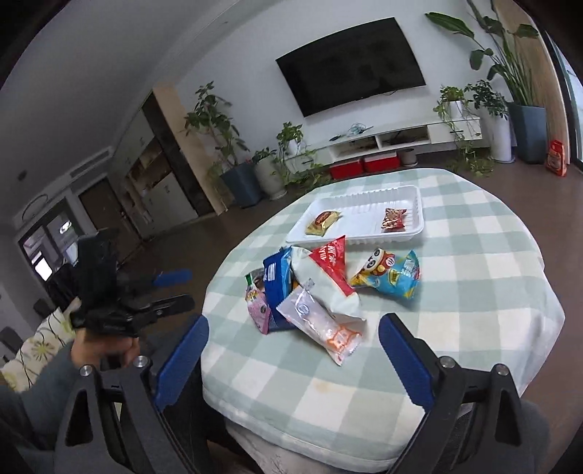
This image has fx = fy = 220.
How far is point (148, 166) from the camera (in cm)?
311.0
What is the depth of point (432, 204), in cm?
39.5
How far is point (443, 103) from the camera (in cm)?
122.6
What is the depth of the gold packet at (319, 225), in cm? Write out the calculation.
True size ≈ 8.0 cm
Opposite edges: (310, 235), (335, 210)
Apparent size = √((335 - 310)² + (235 - 210)²) = 35 px
Distance from the camera = focal length · true size / apparent size = 220 · 8.0 / 35 = 50.3 cm
